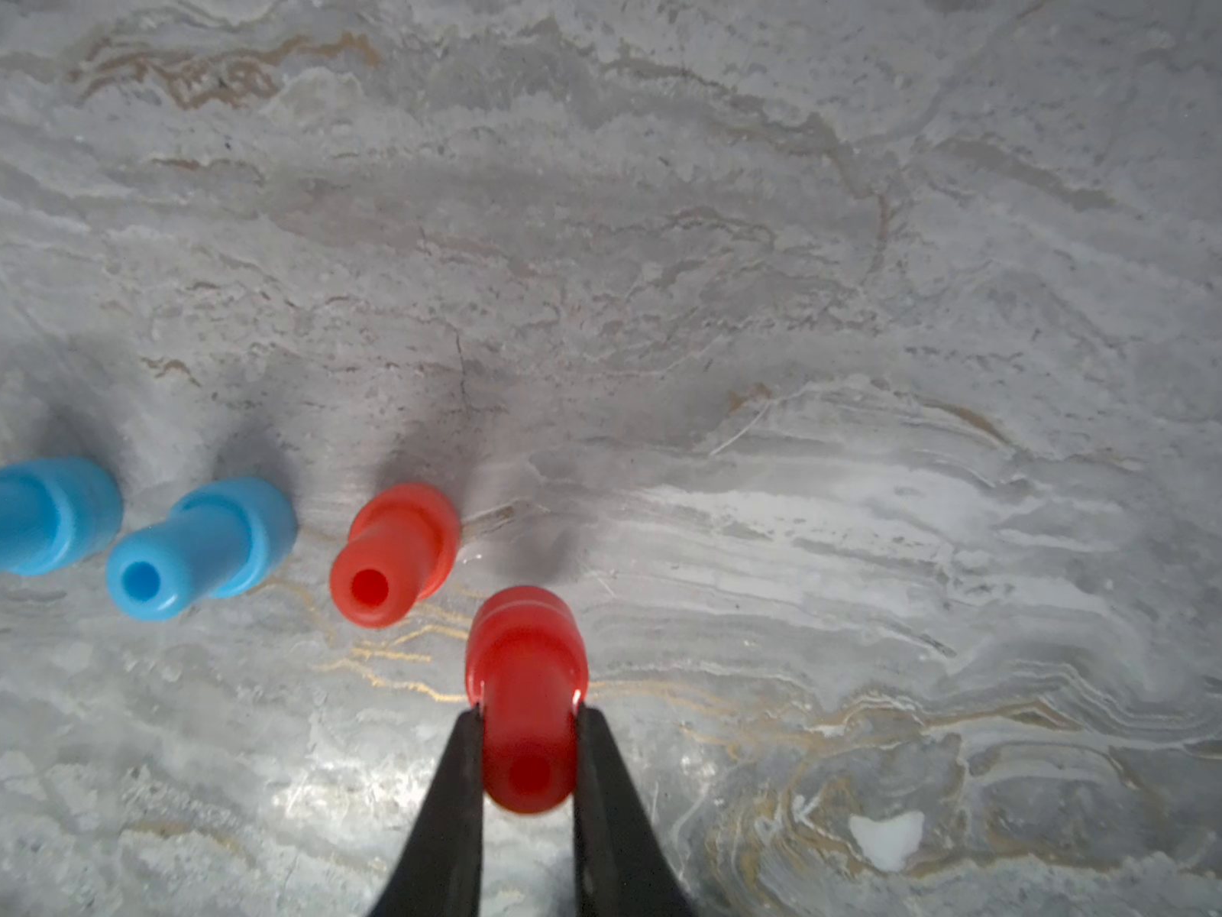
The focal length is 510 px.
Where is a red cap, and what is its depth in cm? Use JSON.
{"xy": [396, 562], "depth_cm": 10.3}
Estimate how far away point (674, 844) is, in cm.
14.9
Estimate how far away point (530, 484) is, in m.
0.138
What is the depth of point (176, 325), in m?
0.134
